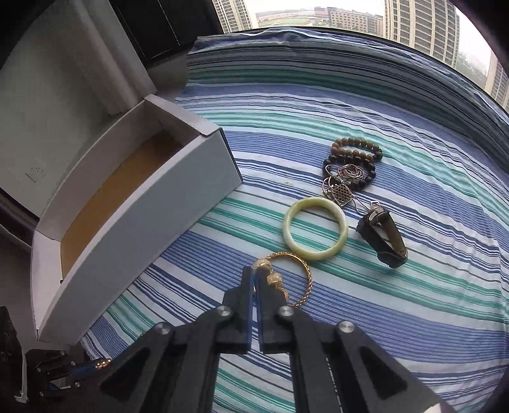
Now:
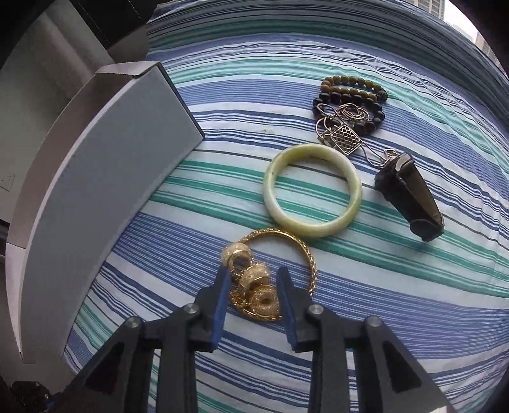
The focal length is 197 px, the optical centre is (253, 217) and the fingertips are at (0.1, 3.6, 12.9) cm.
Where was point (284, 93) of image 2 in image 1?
[303, 151]
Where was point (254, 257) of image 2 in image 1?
[273, 270]
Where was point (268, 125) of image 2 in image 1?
[289, 178]
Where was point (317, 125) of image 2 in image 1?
[324, 182]
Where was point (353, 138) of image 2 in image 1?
[348, 194]
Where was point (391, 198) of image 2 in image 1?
[367, 237]
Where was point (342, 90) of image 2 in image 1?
[347, 152]
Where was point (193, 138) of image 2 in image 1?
[235, 182]
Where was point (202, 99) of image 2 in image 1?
[240, 147]
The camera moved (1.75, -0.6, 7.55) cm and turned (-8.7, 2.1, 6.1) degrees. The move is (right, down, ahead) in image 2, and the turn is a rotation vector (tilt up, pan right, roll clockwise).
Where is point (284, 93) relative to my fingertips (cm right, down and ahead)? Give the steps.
In image 1: (303, 151)
Lens distortion: too large to triangulate
Estimated depth ≈ 19.8 cm
Right of the camera ≈ 3.8 cm
Down from the camera ≈ -14.8 cm
From the fingertips = (right, down, depth) - fingertips = (3.8, -14.8, 19.8) - (0.1, 3.6, 12.9) = (3.7, -18.4, 6.9) cm
Is that point where the fingertips would close? no
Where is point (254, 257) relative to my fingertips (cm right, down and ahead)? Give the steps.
In image 1: (273, 270)
Lens distortion: small
Corrected for the turn = (273, 270) rotated by (8.7, -2.1, -6.1) degrees = (269, 237)
Disparity in y = 237 - 257 = -20 px
Pixels from centre = 237 - 217 = 20 px
Depth = (focal length · move down - pixels from centre · move ahead) / disparity = (197 · (-0.6) - 20 · 7.55) / (-20) = (-118.2 - 151) / (-20) = -269.2 / (-20) = 13.5 cm
Right of the camera = (x - centre x) · depth / focal length = (254 - 253) · 13.5 / 197 = 0.1 cm
Down from the camera = (y - centre y) · depth / focal length = (257 - 217) · 13.5 / 197 = 2.7 cm
From the fingertips = (right, down, depth) - fingertips = (0.1, 2.7, 13.5) - (0.1, 3.6, 12.9) = (0.0, -0.9, 0.6) cm
Is that point where the fingertips would close? maybe
